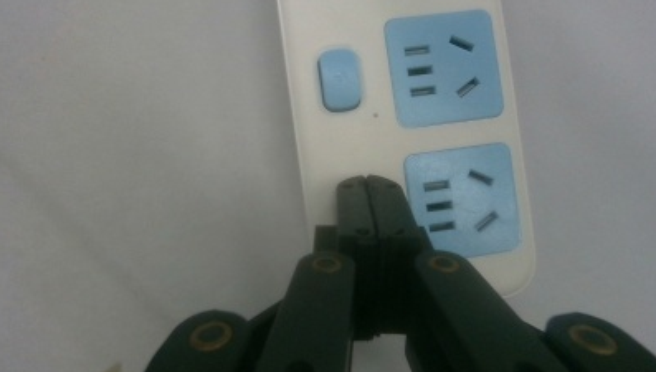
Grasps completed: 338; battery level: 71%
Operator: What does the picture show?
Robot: A dark gripper with closed jaws is over a white power strip with blue sockets and a blue switch, on a pale surface.
Operator: Please report the distance between the lens and the spot at pixel (351, 5). [inches] A rough figure will do.
Robot: 4
Operator: Estimate how far from the lens the power strip at (309, 108) is. [inches] A rough figure will do.
Robot: 4
Operator: What's the as-the-crow-flies distance from the spot at pixel (4, 344) to the blue switch button at (339, 80) (inches)? A rough figure will do.
Robot: 6
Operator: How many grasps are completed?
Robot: 338 grasps have been completed.
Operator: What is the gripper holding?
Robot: Nothing, its jaws are closed
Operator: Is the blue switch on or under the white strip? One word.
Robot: On
Operator: Does the blue switch button at (339, 80) lie beyond 5.9 in of the camera? Yes or no?
Robot: No.
